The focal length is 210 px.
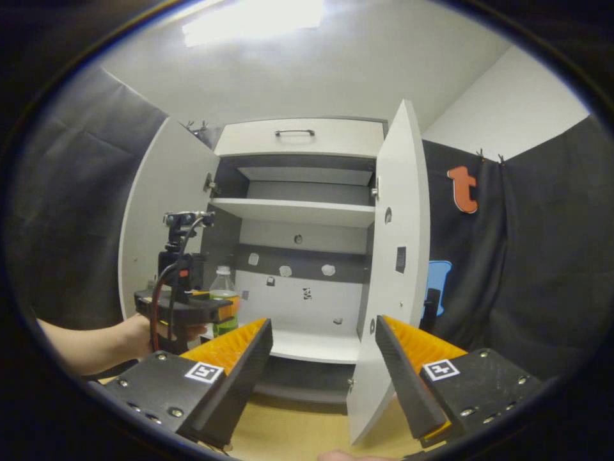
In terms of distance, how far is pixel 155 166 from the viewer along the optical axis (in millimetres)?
304

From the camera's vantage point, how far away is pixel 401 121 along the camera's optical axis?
0.279 meters

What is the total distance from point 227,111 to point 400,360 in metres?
2.634

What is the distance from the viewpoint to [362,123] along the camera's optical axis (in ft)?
1.772

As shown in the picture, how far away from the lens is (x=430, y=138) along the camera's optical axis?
1778mm

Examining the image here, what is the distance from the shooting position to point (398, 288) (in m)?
0.262

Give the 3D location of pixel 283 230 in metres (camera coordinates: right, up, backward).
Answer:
(-0.091, 0.002, -0.793)

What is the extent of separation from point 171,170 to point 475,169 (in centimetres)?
132.4

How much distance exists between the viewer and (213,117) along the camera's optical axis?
1971 millimetres

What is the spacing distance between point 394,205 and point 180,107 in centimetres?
274.2

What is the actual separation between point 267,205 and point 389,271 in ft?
1.186

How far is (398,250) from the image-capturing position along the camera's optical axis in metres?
0.286

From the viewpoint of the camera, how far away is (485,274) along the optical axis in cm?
72.3

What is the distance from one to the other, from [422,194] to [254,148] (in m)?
0.490

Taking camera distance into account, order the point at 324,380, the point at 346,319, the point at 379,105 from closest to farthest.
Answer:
1. the point at 324,380
2. the point at 346,319
3. the point at 379,105

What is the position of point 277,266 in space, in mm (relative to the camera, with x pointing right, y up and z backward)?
(-113, -155, -775)

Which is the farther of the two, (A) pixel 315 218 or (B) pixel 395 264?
(A) pixel 315 218

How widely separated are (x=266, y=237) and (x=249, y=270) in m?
0.165

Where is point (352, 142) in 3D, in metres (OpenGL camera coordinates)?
(0.125, 0.284, -0.522)

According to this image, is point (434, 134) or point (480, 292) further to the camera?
point (434, 134)

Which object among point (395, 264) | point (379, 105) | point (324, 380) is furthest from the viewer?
point (379, 105)

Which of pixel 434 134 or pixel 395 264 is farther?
pixel 434 134

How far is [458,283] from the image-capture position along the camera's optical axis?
0.751 m
